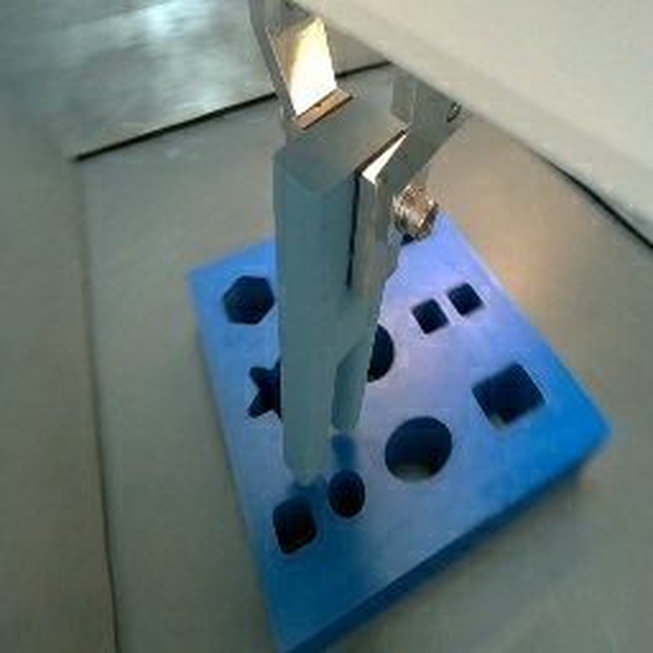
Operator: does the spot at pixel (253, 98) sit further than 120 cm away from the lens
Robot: No
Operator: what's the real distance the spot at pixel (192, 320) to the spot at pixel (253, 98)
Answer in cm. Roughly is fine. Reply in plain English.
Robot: Straight-line distance, the spot at pixel (192, 320) to the spot at pixel (253, 98): 31 cm.
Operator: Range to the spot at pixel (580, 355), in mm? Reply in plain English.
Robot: Seen from the camera, the spot at pixel (580, 355) lies at a depth of 342 mm.
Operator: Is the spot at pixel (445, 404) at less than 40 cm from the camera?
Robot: Yes
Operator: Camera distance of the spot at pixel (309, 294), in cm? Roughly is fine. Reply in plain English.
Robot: Looking through the camera, the spot at pixel (309, 294) is about 14 cm away.
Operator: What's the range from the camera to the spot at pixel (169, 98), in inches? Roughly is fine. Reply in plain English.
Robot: The range from the camera to the spot at pixel (169, 98) is 21 in.
